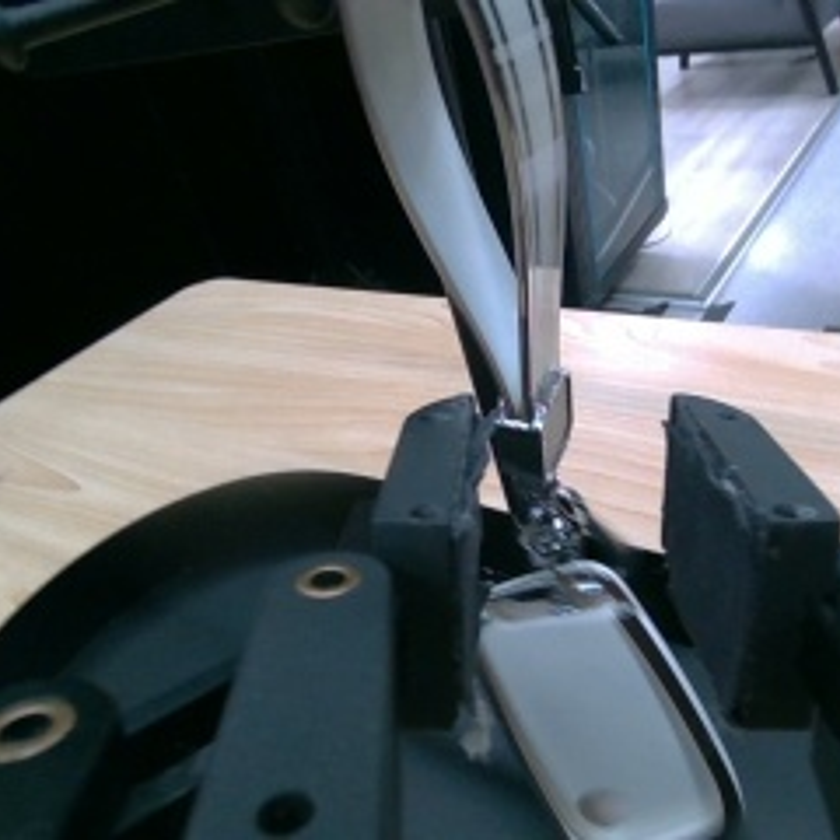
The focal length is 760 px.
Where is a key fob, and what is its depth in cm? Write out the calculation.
Position in the image: (589, 687)
Opposite edges: (522, 756), (676, 672)
Size in the image = √((676 - 522)² + (756 - 672)²) = 175 px
Real size ≈ 3.6 cm
Distance = focal length · real size / size in the image = 760 · 3.6 / 175 = 15.6 cm
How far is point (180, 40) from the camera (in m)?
0.141
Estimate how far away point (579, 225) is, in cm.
157.7
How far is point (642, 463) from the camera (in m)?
0.288
